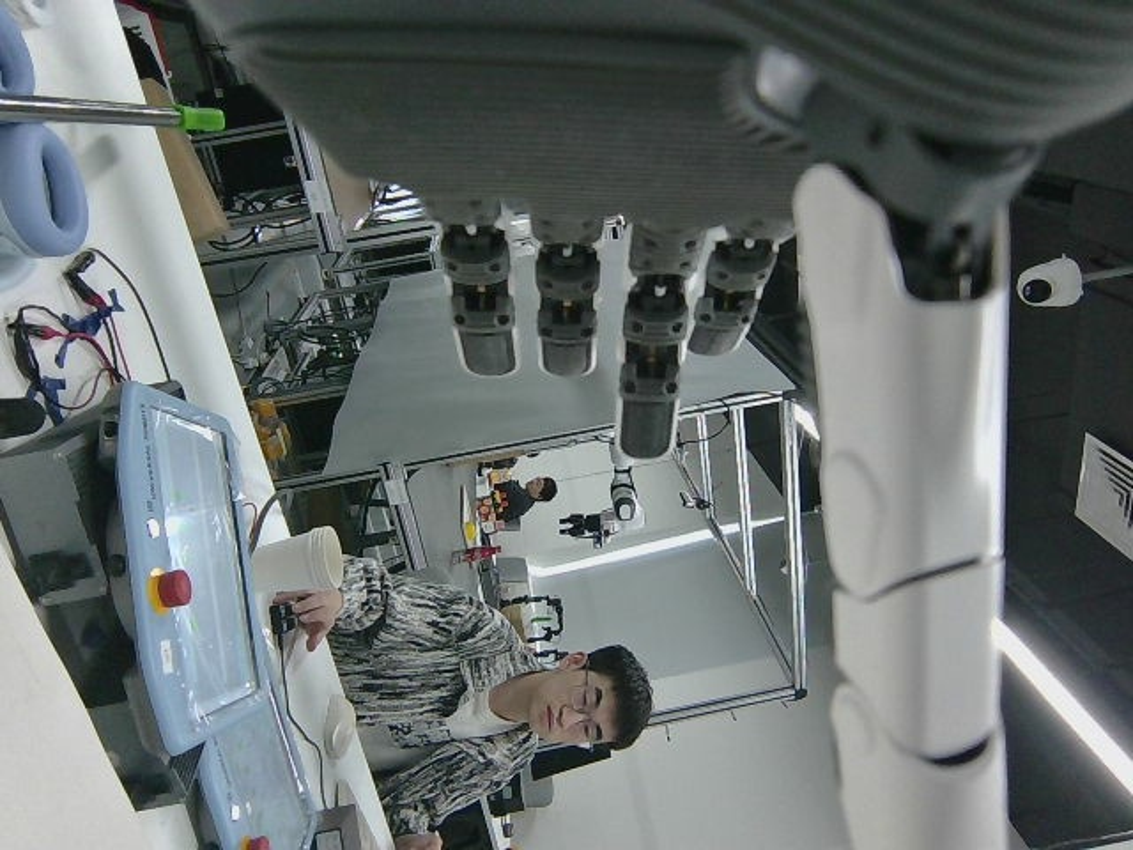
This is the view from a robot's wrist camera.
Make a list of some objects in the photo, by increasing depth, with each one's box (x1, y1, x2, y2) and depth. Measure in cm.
1. blue foam ring: [0, 124, 89, 257], 57.9 cm
2. blue foam ring: [0, 4, 35, 96], 59.7 cm
3. red and black wire: [9, 305, 124, 421], 68.8 cm
4. white paper cup: [251, 526, 343, 593], 102.6 cm

